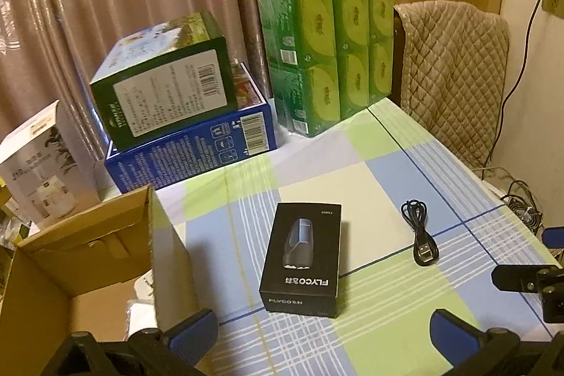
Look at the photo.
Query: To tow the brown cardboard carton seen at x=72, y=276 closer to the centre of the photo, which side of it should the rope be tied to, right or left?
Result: Right
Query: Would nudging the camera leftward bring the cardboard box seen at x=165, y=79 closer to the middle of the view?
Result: Yes
